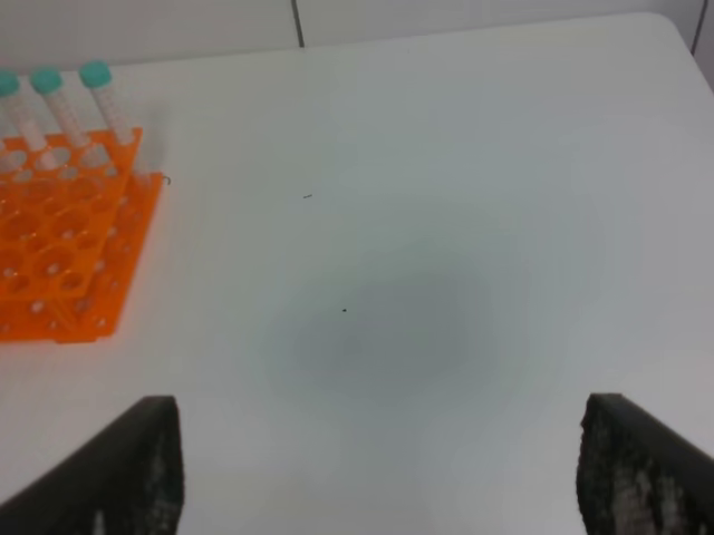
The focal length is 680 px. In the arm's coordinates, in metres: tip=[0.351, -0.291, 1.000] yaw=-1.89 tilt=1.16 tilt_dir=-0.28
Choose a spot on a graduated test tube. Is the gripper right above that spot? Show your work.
Graduated test tube: pixel (95, 73)
Spot straight below the gripper: below the picture
Offset right in the picture ≈ -0.187 m
Offset up in the picture ≈ 0.374 m
Picture right, in the arm's axes = (cos(yaw), sin(yaw)) = (cos(-1.89), sin(-1.89)) = (-0.314, -0.949)
Picture up, in the arm's axes = (-sin(yaw), cos(yaw)) = (0.949, -0.314)
Move = offset right * picture right + offset up * picture up = -0.187 * (-0.314, -0.949) + 0.374 * (0.949, -0.314) = (0.414, 0.060) m
Target = tip + move = (0.351, -0.291) + (0.414, 0.060) = (0.765, -0.231) m
Distance to move = sqrt(0.414^2 + 0.060^2) = 0.418 m
Lined up (within 0.02 m)? 0.418 >= 0.02, so no
